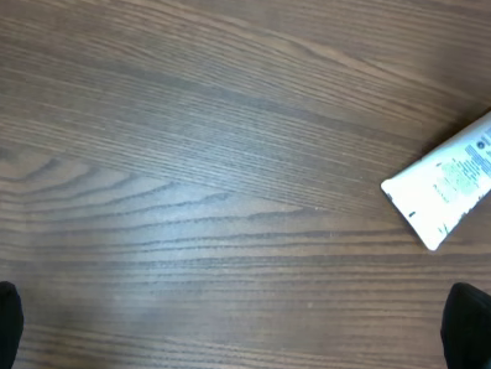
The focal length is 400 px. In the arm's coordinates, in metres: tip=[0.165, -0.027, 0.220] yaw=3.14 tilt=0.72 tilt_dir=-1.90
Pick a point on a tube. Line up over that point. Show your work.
Tube: at (439, 187)
Where the gripper would land: (142, 266)
Error right in the image ≈ 0.262 m
Error up in the image ≈ 0.071 m
Image right, in the arm's axes = (cos(yaw), sin(yaw)) = (cos(3.14), sin(3.14)) = (-1.000, 0.002)
Image up, in the arm's axes = (-sin(yaw), cos(yaw)) = (-0.002, -1.000)
Move = error right · image right + error up · image up = 0.262 · (-1.000, 0.002) + 0.071 · (-0.002, -1.000) = (-0.262, -0.070) m
New position = tip + move = (0.165, -0.027) + (-0.262, -0.070) = (-0.097, -0.097) m
Distance to move = √((-0.262)² + (-0.070)²) = 0.271 m
Lined up already (within 0.02 m)? 0.271 ≥ 0.02, so no
